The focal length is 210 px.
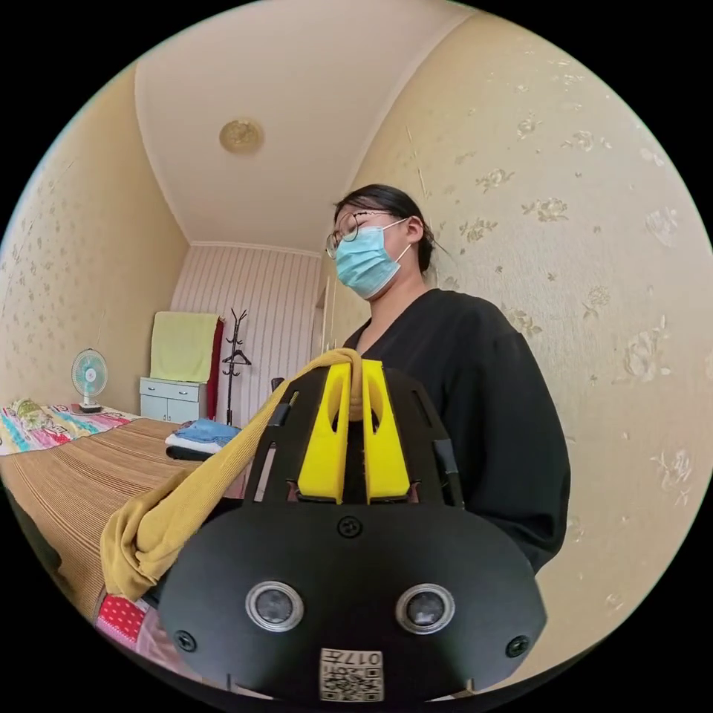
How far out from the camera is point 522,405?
161mm

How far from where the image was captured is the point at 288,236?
235.6 cm

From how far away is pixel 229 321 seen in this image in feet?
7.677

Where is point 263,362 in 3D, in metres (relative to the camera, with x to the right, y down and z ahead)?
(-1.244, -0.009, 2.514)

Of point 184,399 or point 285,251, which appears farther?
point 285,251

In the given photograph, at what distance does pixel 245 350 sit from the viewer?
2.422 metres

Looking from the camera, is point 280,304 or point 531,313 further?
point 280,304

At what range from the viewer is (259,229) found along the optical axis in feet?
7.068

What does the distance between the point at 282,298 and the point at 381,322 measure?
103.08 inches

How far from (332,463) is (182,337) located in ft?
8.992

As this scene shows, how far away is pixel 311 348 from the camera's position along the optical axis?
9.103 feet

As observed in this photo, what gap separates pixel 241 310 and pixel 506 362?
2.876 meters

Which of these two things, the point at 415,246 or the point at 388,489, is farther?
the point at 415,246

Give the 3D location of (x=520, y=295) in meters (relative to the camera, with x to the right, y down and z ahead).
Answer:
(0.261, -0.110, 0.274)

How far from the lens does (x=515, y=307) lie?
284 mm

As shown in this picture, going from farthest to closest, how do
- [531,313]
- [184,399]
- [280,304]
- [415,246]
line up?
[280,304], [184,399], [415,246], [531,313]

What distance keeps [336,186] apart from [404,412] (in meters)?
2.324

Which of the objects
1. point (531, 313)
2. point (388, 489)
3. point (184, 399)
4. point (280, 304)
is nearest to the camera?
point (388, 489)

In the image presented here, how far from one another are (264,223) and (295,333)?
148.9 centimetres

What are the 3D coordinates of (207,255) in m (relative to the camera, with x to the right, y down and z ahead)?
(-2.139, -1.513, 2.223)

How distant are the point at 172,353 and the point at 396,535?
109.81 inches

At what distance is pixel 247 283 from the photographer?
244.1 cm

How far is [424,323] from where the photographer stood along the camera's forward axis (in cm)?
27.9
